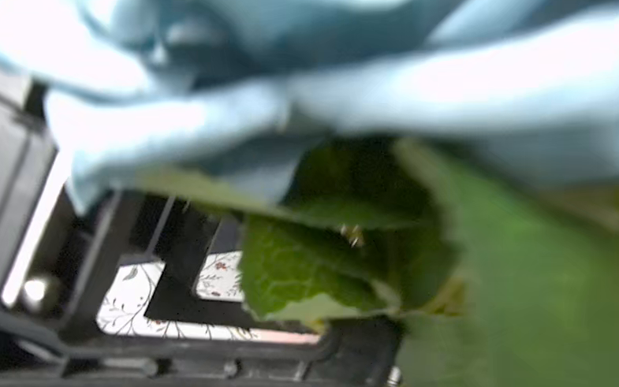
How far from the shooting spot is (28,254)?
0.292ft

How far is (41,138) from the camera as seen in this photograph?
9.3cm

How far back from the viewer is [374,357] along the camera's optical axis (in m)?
0.106

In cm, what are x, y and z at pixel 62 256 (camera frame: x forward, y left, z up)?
(9.6, 4.6, -1.1)

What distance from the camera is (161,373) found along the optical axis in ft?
0.317

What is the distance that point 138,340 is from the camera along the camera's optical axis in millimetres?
95

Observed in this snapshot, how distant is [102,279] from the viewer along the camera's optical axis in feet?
0.323

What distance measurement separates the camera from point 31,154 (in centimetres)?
9.2

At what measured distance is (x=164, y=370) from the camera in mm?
97

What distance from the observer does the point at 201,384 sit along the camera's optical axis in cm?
9.8
